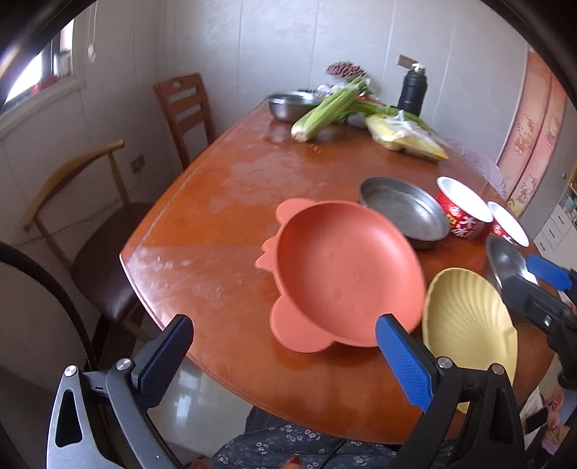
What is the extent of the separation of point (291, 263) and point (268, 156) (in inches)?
9.78

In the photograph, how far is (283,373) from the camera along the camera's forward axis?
0.14 m

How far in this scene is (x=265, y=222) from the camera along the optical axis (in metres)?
0.24

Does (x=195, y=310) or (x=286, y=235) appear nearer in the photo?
(x=195, y=310)

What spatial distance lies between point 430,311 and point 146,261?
10.72 inches

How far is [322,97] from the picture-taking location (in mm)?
650

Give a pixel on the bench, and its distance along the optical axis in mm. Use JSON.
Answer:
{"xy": [216, 224], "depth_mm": 237}

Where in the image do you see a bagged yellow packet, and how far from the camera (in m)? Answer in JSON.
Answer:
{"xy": [404, 137], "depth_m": 0.411}

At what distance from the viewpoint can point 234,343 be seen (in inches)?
6.01

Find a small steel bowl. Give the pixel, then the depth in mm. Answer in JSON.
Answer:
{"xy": [289, 103], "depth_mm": 452}

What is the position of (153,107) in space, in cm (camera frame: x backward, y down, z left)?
(-88.3, -81.7, 75.3)

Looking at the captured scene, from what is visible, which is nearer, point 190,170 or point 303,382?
point 303,382

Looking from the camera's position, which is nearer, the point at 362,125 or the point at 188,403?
the point at 362,125

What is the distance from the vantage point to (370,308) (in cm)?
17.5

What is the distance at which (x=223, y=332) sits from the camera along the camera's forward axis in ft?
0.52

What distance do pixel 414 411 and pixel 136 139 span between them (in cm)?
134.3

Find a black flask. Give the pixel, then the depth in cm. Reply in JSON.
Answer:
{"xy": [413, 88], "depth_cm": 56.0}

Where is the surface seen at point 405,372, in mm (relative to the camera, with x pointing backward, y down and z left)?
(-73, 50, -50)

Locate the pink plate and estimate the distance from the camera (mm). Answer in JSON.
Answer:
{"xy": [343, 278], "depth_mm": 195}

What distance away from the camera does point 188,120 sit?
894 mm

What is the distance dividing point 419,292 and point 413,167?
367mm

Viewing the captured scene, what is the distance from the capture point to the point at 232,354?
0.15m
